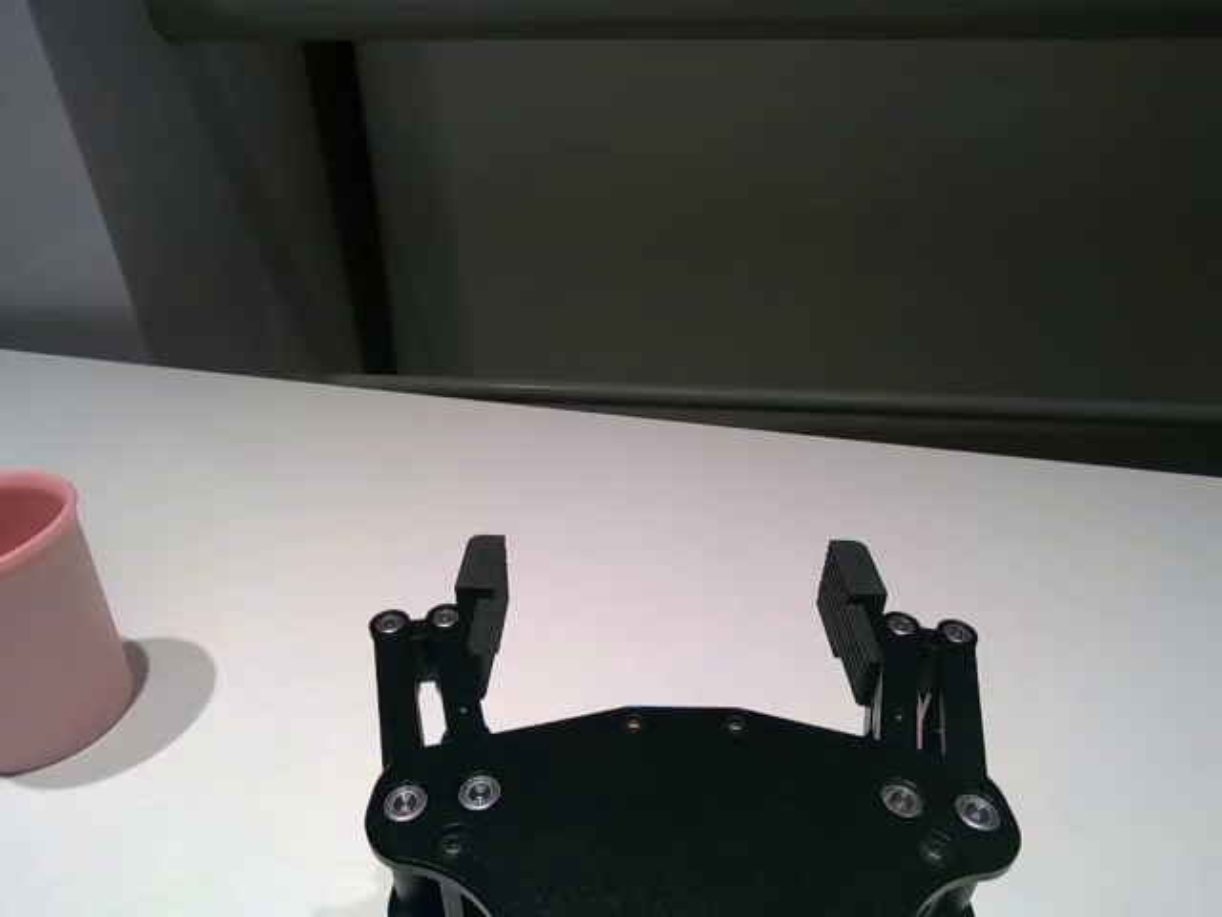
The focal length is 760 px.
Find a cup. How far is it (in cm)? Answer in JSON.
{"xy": [46, 639], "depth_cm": 23.3}
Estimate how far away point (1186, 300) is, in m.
0.86
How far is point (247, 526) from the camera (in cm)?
37.4
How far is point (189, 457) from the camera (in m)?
0.43
